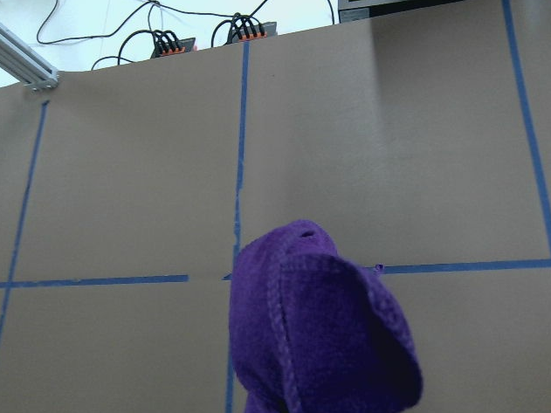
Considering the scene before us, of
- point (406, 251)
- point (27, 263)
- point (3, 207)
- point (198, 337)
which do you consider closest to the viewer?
point (406, 251)

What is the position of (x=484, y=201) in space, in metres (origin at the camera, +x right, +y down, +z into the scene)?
(0.267, -0.007, 0.517)

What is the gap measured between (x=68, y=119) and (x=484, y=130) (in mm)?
692

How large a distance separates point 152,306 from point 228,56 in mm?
427

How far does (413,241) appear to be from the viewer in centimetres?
52.4

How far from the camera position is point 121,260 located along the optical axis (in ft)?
2.046

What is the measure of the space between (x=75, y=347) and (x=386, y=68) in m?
0.624

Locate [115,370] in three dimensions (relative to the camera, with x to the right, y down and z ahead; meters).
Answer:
(-0.227, 0.233, 0.573)

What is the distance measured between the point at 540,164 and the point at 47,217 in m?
0.747

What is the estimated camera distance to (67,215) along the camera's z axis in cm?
67.5

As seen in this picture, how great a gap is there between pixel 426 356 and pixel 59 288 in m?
0.546

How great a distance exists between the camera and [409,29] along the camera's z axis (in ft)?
2.019

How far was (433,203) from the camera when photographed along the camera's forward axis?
0.531 metres

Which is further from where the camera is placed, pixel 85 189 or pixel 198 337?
pixel 85 189

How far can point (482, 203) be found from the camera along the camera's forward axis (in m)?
0.516

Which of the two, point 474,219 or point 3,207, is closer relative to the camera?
point 474,219

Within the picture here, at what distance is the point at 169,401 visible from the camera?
54.1 cm

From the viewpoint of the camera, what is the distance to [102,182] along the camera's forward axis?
2.221 feet

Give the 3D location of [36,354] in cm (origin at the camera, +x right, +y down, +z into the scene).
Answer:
(-36.4, 22.5, 61.3)

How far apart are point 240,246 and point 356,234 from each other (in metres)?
0.165

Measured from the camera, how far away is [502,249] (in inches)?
19.49

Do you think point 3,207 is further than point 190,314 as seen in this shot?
Yes

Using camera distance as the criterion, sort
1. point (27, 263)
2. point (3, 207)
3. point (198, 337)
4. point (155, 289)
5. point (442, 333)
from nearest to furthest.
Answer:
point (442, 333), point (198, 337), point (155, 289), point (27, 263), point (3, 207)
